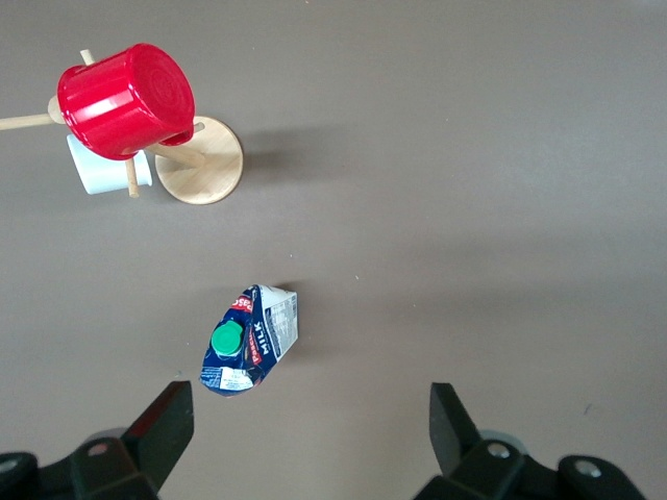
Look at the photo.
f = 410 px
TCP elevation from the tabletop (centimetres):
43.4
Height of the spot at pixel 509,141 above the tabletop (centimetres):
0.0
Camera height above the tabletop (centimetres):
59.2
